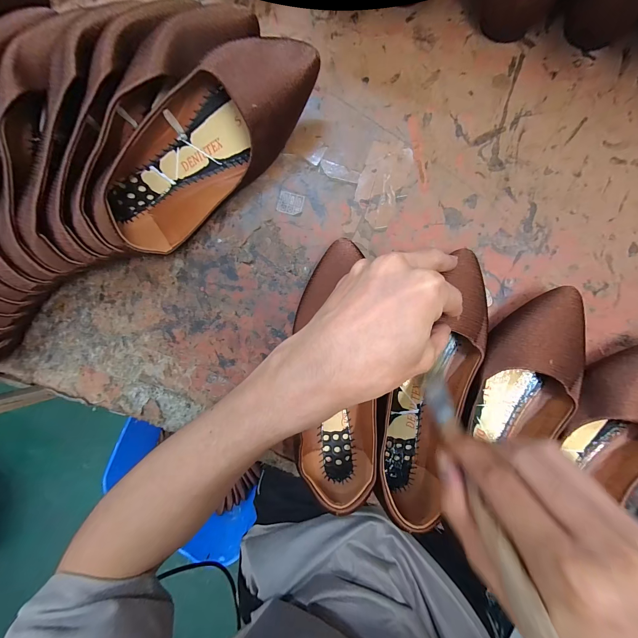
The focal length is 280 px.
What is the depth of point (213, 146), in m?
0.220
